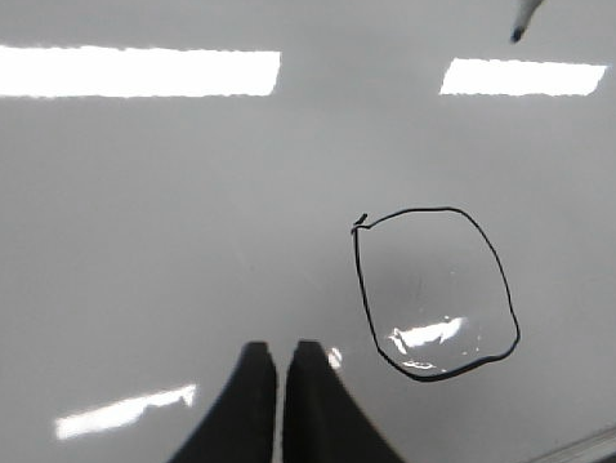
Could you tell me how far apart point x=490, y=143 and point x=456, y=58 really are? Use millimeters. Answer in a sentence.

Point x=490, y=143 and point x=456, y=58 sit about 76 mm from each other.

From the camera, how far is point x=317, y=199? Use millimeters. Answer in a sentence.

From the lens, point x=317, y=199 is about 417 mm away.

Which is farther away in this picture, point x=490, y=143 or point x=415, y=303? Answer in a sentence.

Between point x=490, y=143 and point x=415, y=303, the object deeper in the scene is point x=490, y=143.

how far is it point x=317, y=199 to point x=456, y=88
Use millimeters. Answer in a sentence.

The distance of point x=317, y=199 from point x=456, y=88 is about 180 mm.

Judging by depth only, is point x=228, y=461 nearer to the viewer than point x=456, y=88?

yes

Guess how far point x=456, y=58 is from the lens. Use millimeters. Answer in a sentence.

From where the picture was taken, point x=456, y=58 is about 528 mm away.

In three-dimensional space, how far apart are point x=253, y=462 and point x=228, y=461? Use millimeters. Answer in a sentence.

A string stretched from point x=253, y=462 to point x=228, y=461 would measure 3 mm.

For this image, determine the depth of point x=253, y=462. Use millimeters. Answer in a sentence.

Seen from the camera, point x=253, y=462 lies at a depth of 76 mm.

